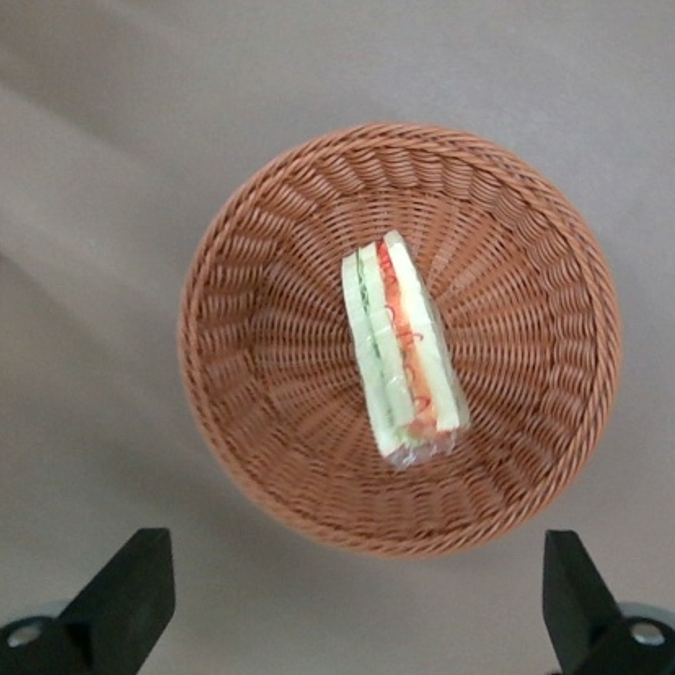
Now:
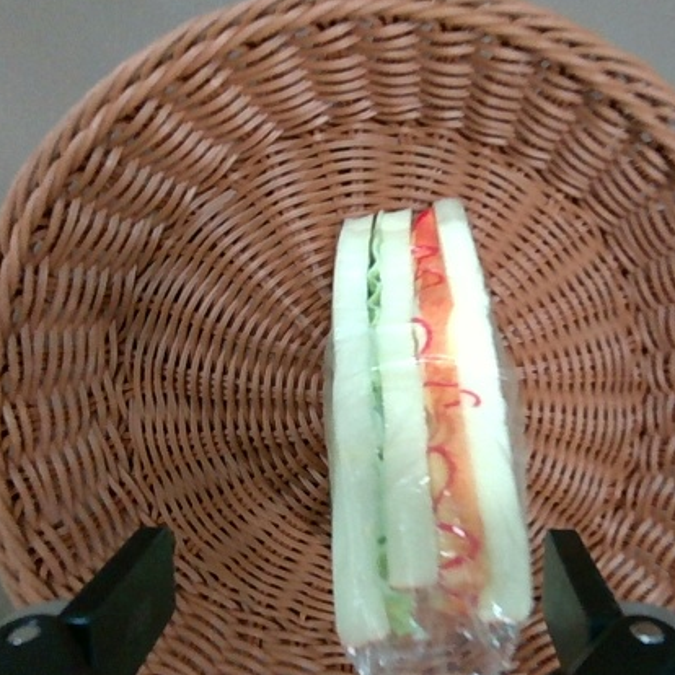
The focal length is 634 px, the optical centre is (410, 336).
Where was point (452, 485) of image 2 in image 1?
[415, 379]
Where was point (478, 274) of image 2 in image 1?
[413, 271]
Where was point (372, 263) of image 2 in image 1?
[360, 281]
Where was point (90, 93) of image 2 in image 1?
[200, 244]
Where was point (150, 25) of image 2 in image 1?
[210, 183]
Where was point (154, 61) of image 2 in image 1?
[223, 218]
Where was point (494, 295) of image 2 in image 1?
[439, 269]
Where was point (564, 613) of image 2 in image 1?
on the gripper
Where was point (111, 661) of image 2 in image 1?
on the gripper
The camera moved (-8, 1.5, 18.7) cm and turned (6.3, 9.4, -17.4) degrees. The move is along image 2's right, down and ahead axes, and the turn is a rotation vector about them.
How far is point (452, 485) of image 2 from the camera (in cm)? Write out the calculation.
Same point in image 1: (415, 379)
Lens distortion: small
With the camera's turn undone = (415, 379) rotated by (-6.3, -9.4, 17.4) degrees = (287, 434)
Parallax in x = 287 - 452 = -165 px
Pixels from centre = 287 - 410 = -123 px
Depth = (focal length × move right - pixels from centre × move ahead) / parallax = (634 × (-8) - (-123) × 18.7) / (-165) = (-5072 - (-2300.1)) / (-165) = -2771.9 / (-165) = 16.8 cm
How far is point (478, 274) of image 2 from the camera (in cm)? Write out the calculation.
Same point in image 1: (413, 271)
Lens distortion: small
With the camera's turn undone = (413, 271) rotated by (-6.3, -9.4, 17.4) degrees = (319, 328)
Parallax in x = 319 - 478 = -159 px
Pixels from centre = 319 - 410 = -91 px
Depth = (focal length × move right - pixels from centre × move ahead) / parallax = (634 × (-8) - (-91) × 18.7) / (-159) = (-5072 - (-1701.7)) / (-159) = -3370.3 / (-159) = 21.2 cm
